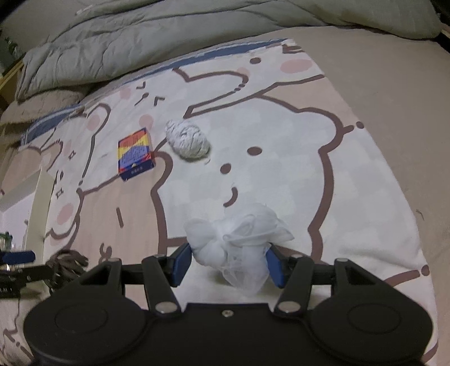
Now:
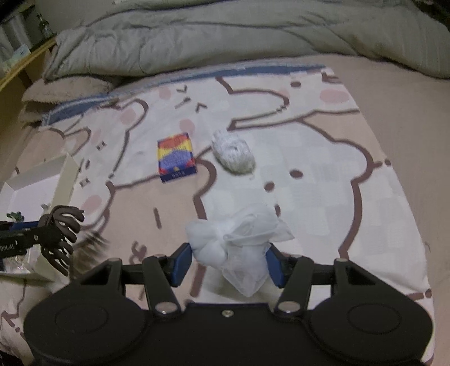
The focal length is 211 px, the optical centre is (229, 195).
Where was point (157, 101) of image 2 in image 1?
[118, 102]
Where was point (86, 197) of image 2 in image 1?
[61, 207]
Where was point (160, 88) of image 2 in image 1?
[121, 89]
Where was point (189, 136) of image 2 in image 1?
[148, 131]
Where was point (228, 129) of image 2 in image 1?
[185, 116]
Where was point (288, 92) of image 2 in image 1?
[247, 70]
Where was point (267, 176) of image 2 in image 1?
[223, 158]
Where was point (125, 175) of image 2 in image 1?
[92, 179]
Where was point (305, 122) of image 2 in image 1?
[265, 96]
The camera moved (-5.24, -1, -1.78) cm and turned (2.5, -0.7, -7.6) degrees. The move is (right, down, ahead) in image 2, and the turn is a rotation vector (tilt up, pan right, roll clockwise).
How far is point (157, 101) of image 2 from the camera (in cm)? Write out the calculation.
In image 1: (118, 102)
Lens distortion: too large to triangulate
Depth: about 42.4 cm
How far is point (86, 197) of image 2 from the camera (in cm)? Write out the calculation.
In image 1: (61, 207)
Lens distortion: too large to triangulate
Depth: about 33.6 cm
